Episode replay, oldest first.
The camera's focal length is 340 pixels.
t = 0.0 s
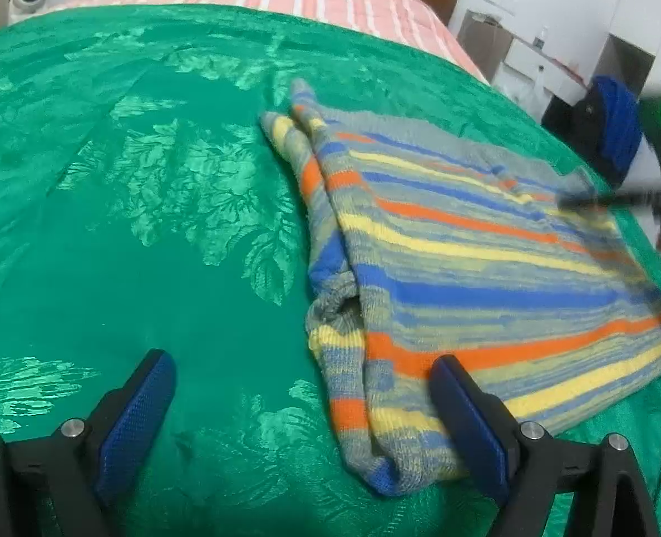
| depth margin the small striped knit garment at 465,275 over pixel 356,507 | 7.4 cm |
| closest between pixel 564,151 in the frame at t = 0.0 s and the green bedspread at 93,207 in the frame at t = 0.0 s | the green bedspread at 93,207 in the frame at t = 0.0 s |
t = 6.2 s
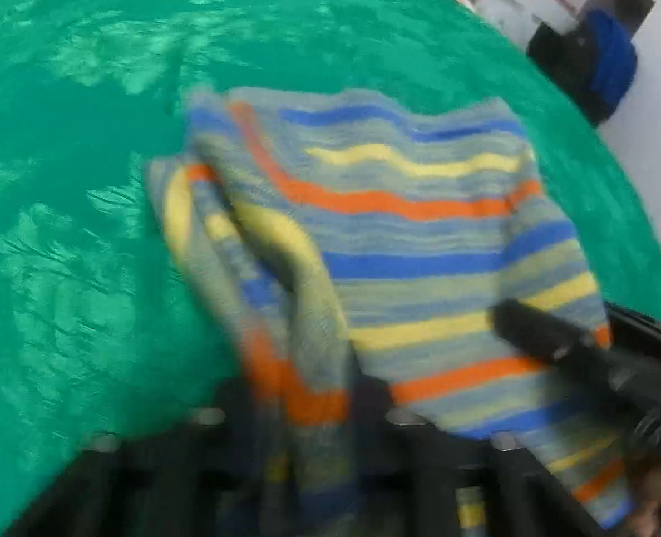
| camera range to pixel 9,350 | 7.3 cm |
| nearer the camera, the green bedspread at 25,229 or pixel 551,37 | the green bedspread at 25,229 |
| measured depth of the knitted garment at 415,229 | 14.0 cm |
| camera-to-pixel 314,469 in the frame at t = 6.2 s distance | 8.6 cm |
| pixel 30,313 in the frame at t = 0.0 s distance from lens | 8.2 cm |
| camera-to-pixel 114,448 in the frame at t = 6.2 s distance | 6.3 cm |
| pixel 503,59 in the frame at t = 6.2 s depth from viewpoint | 40.4 cm |
